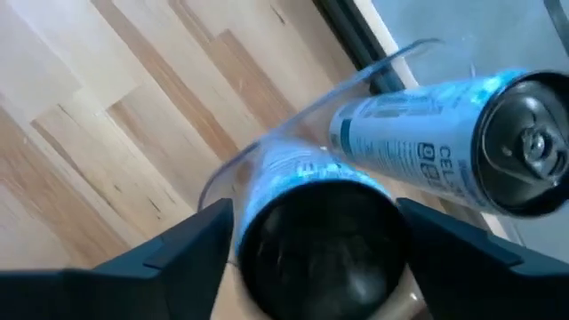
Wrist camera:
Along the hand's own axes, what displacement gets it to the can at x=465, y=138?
Right 5cm / up 3cm / forward 0cm
